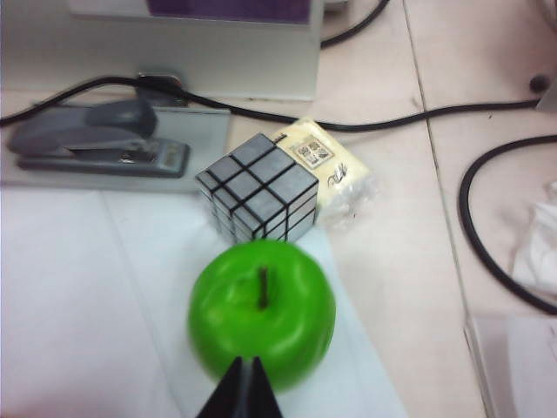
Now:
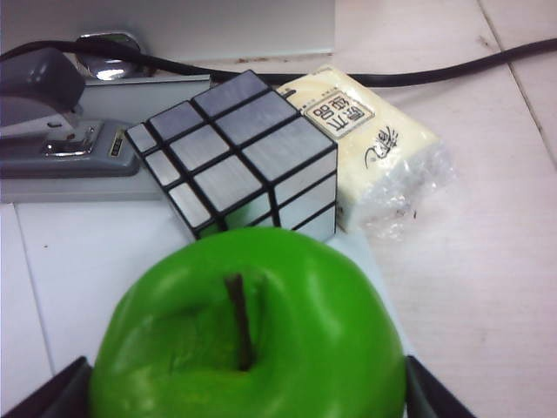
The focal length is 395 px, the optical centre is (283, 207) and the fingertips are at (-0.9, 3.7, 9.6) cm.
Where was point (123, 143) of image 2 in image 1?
[174, 156]
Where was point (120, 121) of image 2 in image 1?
[171, 140]
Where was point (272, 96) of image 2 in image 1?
[278, 151]
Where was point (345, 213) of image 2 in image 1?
[316, 214]
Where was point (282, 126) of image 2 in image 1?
[287, 170]
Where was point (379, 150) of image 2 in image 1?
[336, 177]
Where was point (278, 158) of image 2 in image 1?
[288, 189]
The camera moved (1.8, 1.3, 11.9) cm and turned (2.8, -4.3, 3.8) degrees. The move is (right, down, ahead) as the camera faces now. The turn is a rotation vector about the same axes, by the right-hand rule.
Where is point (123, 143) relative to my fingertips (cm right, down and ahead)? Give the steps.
In image 1: (174, 156)
Lens distortion: small
Without the rotation = (174, 156) rotated by (-2.8, 4.3, -3.8) degrees = (203, 182)
Shift in x = 203 - 123 = 80 px
Pixels from centre = 203 - 283 = -80 px
Depth = (focal length · move right - pixels from centre · move ahead) / shift = (395 · 1.8 - (-80) · 11.9) / 80 = (711 - (-952)) / 80 = 1663 / 80 = 20.8 cm
Right of the camera = (x - centre x) · depth / focal length = (123 - 283) · 20.8 / 395 = -8.4 cm
Down from the camera = (y - centre y) · depth / focal length = (143 - 207) · 20.8 / 395 = -3.4 cm
From the fingertips = (right, down, depth) - fingertips = (-8.4, -3.4, 20.8) - (-0.9, 3.7, 9.6) = (-7.5, -7.1, 11.2) cm
If I closed now, would that point be between the fingertips? no
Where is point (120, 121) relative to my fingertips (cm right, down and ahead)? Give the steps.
In image 1: (171, 140)
Lens distortion: small
Without the rotation = (171, 140) rotated by (-2.8, 4.3, -3.8) degrees = (200, 167)
Shift in x = 200 - 120 = 80 px
Pixels from centre = 200 - 283 = -83 px
Depth = (focal length · move right - pixels from centre · move ahead) / shift = (395 · 1.8 - (-83) · 11.9) / 80 = (711 - (-987.7)) / 80 = 1698.7 / 80 = 21.2 cm
Right of the camera = (x - centre x) · depth / focal length = (120 - 283) · 21.2 / 395 = -8.7 cm
Down from the camera = (y - centre y) · depth / focal length = (121 - 207) · 21.2 / 395 = -4.6 cm
From the fingertips = (right, down, depth) - fingertips = (-8.7, -4.6, 21.2) - (-0.9, 3.7, 9.6) = (-7.8, -8.3, 11.6) cm
If I closed now, would that point be between the fingertips? no
